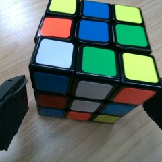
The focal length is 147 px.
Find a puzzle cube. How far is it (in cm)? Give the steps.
Location: (93, 63)
Edge pixels: (32, 56), (155, 66)
Size in the image = sqrt((155 - 32)^2 + (66 - 56)^2) = 123 px
True size: about 4.9 cm
Depth = focal length * true size / size in the image = 147 * 4.9 / 123 = 5.9 cm
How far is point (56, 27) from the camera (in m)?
0.065
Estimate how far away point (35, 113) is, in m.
0.108
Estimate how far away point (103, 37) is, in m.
0.064
